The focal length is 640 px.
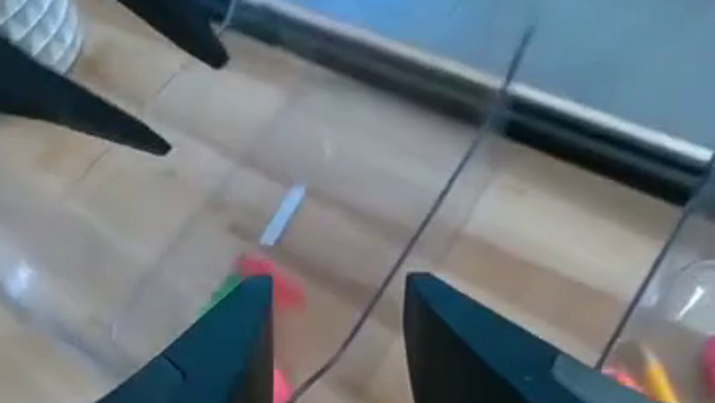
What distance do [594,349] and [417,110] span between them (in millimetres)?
185

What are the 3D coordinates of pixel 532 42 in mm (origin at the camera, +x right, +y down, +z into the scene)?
(127, -118, 484)

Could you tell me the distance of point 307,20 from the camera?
0.49m

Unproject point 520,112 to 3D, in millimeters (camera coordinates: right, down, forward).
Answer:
(102, -57, 416)

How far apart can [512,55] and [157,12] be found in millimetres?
291

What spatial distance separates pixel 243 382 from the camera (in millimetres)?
69

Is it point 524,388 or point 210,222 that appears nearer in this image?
point 524,388

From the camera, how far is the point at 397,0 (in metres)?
0.49

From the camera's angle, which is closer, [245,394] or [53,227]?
[245,394]

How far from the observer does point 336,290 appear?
36.3 centimetres

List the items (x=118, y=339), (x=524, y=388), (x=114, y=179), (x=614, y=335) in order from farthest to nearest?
(x=114, y=179) > (x=118, y=339) > (x=614, y=335) > (x=524, y=388)

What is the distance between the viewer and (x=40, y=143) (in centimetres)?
46.0

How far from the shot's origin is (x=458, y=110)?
426 mm

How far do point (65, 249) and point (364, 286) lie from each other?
0.20 m

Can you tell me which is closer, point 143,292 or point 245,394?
point 245,394

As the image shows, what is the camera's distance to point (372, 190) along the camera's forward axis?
15.75 inches

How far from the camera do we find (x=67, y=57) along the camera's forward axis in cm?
49.7

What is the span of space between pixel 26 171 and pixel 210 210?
15.6 cm

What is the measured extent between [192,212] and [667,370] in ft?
0.92

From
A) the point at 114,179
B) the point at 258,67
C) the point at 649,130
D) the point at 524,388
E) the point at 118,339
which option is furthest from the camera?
the point at 258,67

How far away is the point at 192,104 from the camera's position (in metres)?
0.46

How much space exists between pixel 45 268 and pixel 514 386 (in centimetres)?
39.3

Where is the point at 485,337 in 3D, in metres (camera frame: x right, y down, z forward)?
(0.016, 0.017, 0.082)
